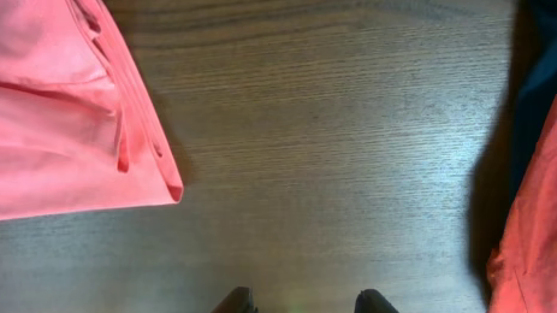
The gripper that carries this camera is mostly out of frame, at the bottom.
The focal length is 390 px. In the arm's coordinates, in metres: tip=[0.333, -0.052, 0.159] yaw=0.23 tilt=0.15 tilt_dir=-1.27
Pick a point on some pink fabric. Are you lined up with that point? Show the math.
Pink fabric: at (46, 143)
Going straight down, the gripper lands at: (302, 69)
Gap right in the image ≈ -0.176 m
Gap up in the image ≈ -0.053 m
Image right, in the arm's axes = (cos(yaw), sin(yaw)) = (cos(0.23), sin(0.23)) = (0.974, 0.228)
Image up, in the arm's axes = (-sin(yaw), cos(yaw)) = (-0.228, 0.974)
Move = gap right * image right + gap up * image up = -0.176 * (0.974, 0.228) + (-0.053) * (-0.228, 0.974) = (-0.159, -0.092) m
Target = tip + move = (0.333, -0.052) + (-0.159, -0.092) = (0.174, -0.144) m
Length of the move = sqrt((-0.159)^2 + (-0.092)^2) = 0.184 m
Lined up (within 0.02 m)? 0.184 >= 0.02, so no
